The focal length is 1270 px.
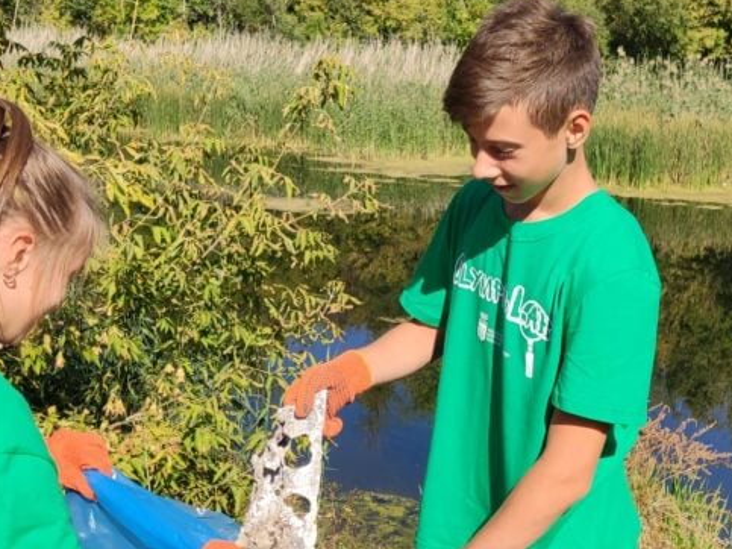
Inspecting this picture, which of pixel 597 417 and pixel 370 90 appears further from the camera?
pixel 370 90

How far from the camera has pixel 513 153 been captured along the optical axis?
1.91 m

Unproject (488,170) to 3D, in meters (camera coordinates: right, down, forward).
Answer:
(0.19, -0.16, 1.93)

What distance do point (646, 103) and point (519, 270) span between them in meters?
15.0

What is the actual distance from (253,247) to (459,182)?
364 inches

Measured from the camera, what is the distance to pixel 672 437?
18.5ft

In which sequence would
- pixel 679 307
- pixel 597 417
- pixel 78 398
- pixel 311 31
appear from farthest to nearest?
1. pixel 311 31
2. pixel 679 307
3. pixel 78 398
4. pixel 597 417

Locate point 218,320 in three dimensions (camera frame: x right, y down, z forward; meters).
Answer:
(-0.48, 0.15, 4.15)

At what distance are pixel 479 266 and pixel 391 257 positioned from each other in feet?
24.9

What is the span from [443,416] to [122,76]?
241cm

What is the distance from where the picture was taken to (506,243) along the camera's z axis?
208 centimetres

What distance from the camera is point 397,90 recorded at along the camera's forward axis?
1573cm

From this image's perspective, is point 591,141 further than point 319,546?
Yes

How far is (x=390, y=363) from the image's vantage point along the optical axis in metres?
2.36

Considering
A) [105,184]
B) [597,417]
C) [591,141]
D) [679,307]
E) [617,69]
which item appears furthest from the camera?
[617,69]

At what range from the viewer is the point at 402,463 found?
6035mm

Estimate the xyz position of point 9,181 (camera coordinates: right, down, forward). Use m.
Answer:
(-0.41, -0.11, 1.47)

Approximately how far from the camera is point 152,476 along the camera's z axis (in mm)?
3939

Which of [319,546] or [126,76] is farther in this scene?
[319,546]

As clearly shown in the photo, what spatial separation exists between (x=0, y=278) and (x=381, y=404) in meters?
5.43

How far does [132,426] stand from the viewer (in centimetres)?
434

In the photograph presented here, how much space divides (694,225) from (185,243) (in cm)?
872

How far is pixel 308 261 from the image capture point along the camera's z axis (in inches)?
160
